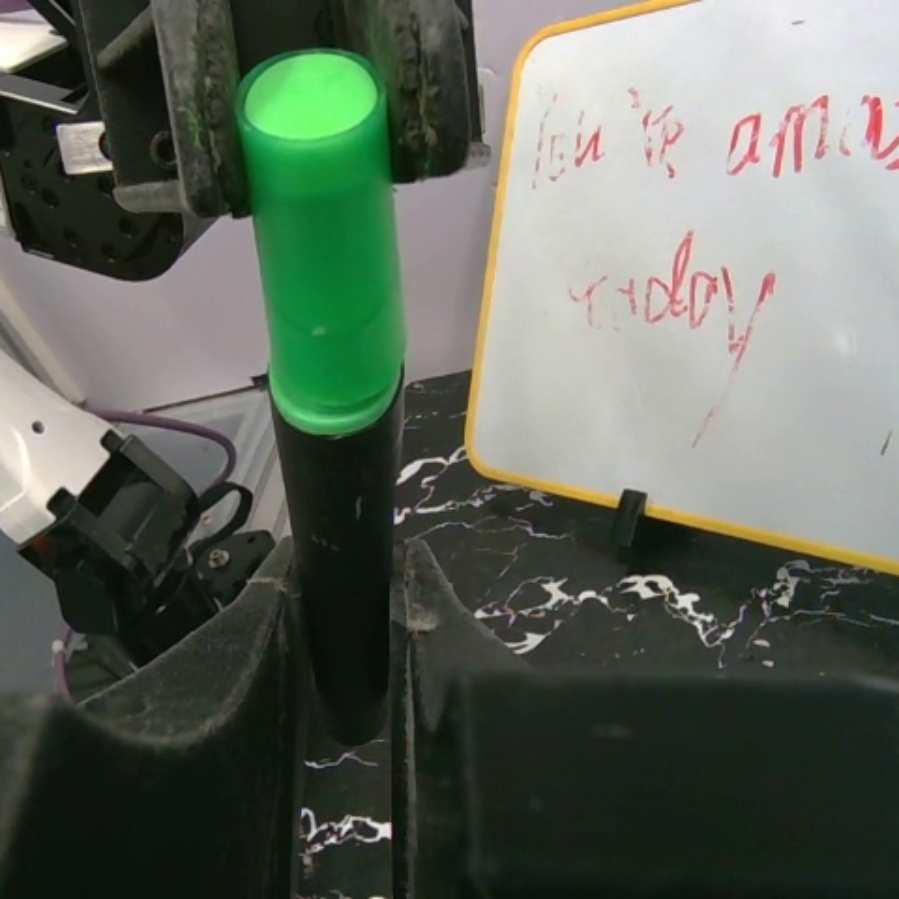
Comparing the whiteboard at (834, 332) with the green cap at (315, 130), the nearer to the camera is the green cap.
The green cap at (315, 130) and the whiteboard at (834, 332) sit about 37 cm from each other.
